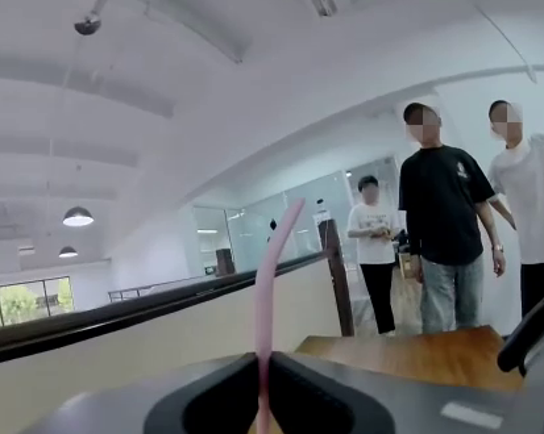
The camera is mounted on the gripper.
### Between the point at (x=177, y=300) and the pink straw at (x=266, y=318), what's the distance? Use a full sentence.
Taking depth into account, the point at (x=177, y=300) and the pink straw at (x=266, y=318) are 0.37 metres apart.

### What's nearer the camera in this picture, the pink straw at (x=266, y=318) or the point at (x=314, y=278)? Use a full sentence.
Between the pink straw at (x=266, y=318) and the point at (x=314, y=278), the one closer to the camera is the pink straw at (x=266, y=318).

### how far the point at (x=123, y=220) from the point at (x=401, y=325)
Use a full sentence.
Going straight from the point at (x=123, y=220) to the point at (x=401, y=325) covers 5.76 metres.

